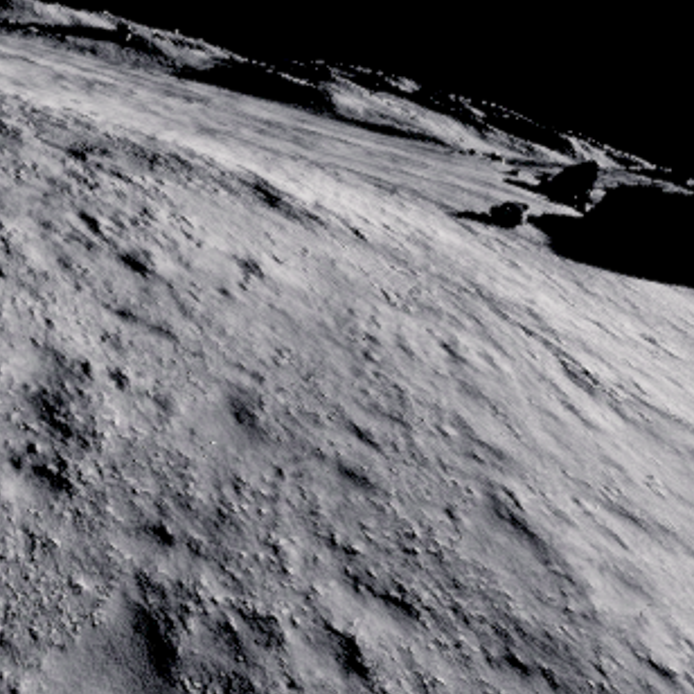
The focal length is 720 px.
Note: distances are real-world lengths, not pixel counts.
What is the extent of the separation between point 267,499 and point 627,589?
17.3 feet

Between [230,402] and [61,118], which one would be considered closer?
[230,402]

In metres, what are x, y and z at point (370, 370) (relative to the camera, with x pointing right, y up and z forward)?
(0.41, -0.41, 13.49)

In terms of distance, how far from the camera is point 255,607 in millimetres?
7507

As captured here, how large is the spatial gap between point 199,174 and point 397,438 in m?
15.3

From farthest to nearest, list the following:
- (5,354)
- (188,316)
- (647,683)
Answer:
(188,316), (5,354), (647,683)

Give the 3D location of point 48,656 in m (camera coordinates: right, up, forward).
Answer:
(-2.57, -2.64, 6.24)

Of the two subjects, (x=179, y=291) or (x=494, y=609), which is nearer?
(x=494, y=609)

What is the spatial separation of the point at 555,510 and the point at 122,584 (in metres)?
6.96

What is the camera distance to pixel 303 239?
788 inches

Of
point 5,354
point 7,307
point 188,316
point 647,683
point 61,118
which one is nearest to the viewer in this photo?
point 647,683

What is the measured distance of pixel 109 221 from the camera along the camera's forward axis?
15.5 m

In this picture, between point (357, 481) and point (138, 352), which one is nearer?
point (357, 481)

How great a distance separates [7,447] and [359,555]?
167 inches

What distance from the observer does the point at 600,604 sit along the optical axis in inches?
383

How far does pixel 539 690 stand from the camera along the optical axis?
801 cm

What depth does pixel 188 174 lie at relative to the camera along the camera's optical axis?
22.9 meters

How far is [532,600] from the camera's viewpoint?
30.4ft

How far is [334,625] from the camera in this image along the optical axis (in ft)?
25.2

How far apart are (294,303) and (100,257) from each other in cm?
401

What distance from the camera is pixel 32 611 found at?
6545 mm

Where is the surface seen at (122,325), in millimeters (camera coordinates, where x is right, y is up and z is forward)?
(-3617, 360, 11417)

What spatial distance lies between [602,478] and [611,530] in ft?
6.26
